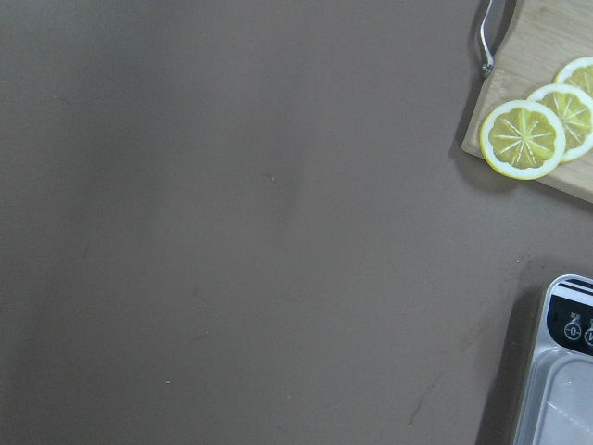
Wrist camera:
Query: Estimate, in the real 3D scene, the distance from the spot at pixel x=222, y=37 to the spot at pixel x=361, y=342. Answer in inches.
Result: 9.9 inches.
Query: How far is it from the spot at pixel x=395, y=61 over to the spot at pixel x=132, y=32? Answer in inches.
Result: 8.0 inches.
Query: Give the 3D distance separating the spot at pixel x=264, y=34 and the spot at pixel x=235, y=276. Answer in inches.
Result: 7.4 inches.
Query: Could you estimate how far the spot at pixel x=235, y=276 is from the camera? Answer in inches.
Result: 12.1 inches.
Query: From this vantage point, how far off is the spot at pixel x=395, y=61? Answer in inches.
Result: 13.2 inches.
Query: Give me the depth of the spot at pixel x=264, y=34. Answer in inches.
Result: 13.2 inches.
